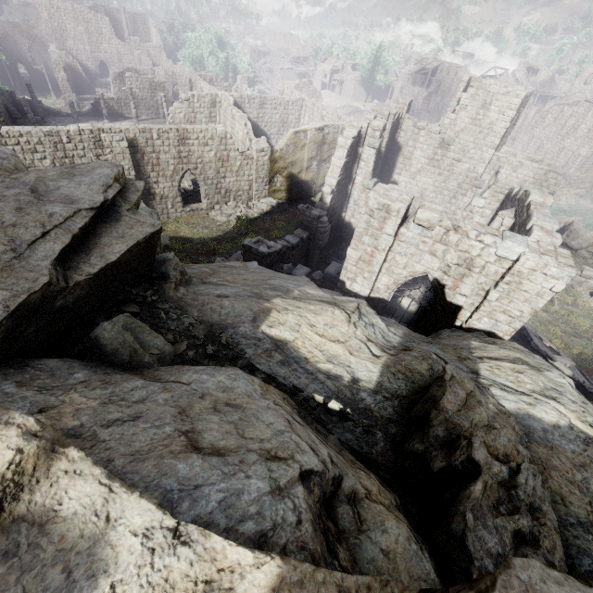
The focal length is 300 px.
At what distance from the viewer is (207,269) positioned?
27.6ft

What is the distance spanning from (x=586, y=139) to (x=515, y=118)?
26078mm

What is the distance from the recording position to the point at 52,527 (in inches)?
63.7

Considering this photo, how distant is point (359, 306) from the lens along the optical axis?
6727 millimetres

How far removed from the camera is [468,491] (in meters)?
3.15

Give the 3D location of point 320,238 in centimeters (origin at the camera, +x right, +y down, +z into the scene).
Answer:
(139, -340, 1742)

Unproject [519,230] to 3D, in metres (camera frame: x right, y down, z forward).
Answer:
(8.15, -2.42, 10.84)

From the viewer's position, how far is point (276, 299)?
6254 mm

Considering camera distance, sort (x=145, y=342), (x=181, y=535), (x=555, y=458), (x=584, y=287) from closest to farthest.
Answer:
(x=181, y=535) < (x=145, y=342) < (x=555, y=458) < (x=584, y=287)

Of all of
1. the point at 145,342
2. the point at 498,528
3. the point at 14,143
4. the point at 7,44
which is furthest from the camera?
the point at 7,44

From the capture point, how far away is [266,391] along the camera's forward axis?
3.92 metres

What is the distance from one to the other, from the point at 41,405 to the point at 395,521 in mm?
3568

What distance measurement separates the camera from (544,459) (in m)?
4.36

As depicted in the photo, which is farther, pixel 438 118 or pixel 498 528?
pixel 438 118

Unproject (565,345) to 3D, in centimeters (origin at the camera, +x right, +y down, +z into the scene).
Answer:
(1462, 264, 1611)

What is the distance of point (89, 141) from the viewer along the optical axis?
18203 millimetres

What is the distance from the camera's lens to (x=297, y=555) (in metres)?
2.12

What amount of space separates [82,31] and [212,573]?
83.8m

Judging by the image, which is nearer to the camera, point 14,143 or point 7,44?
point 14,143

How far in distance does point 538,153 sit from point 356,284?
5399 centimetres

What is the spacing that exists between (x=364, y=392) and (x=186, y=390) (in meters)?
2.77

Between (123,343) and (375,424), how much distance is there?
367 cm

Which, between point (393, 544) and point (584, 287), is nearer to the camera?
point (393, 544)
